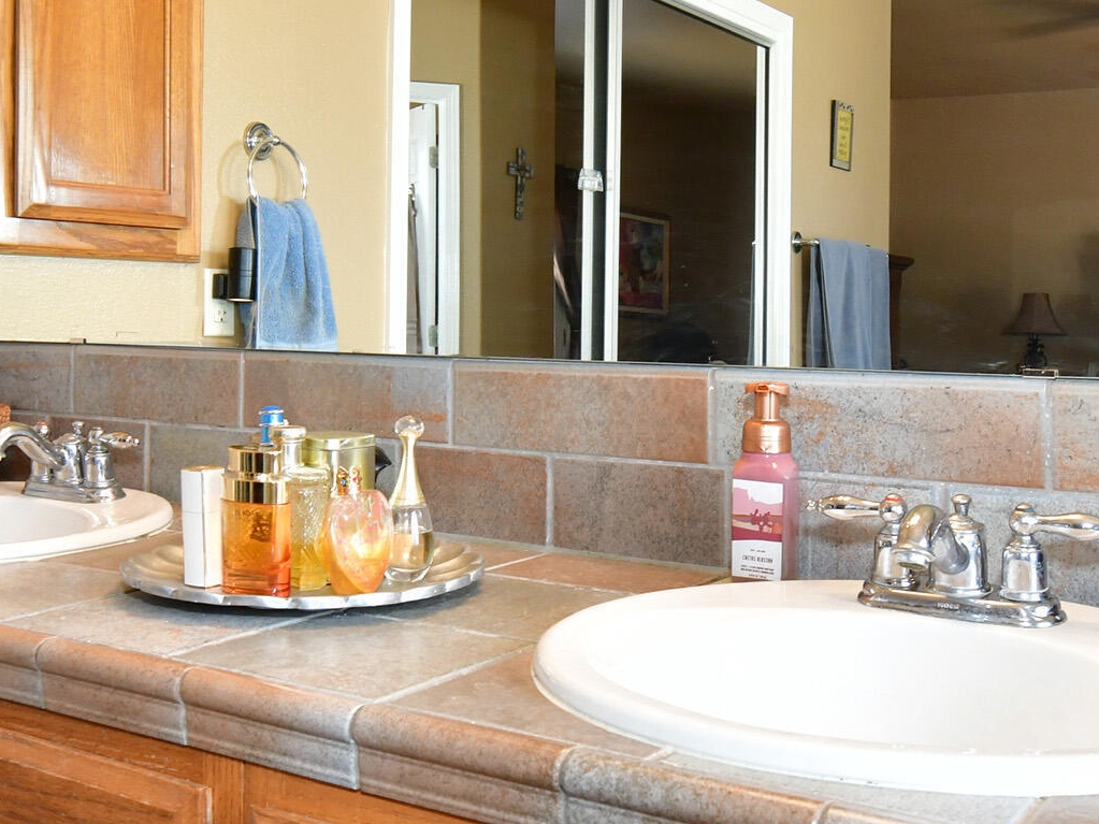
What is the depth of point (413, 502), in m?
1.258
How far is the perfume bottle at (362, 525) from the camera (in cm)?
122.1
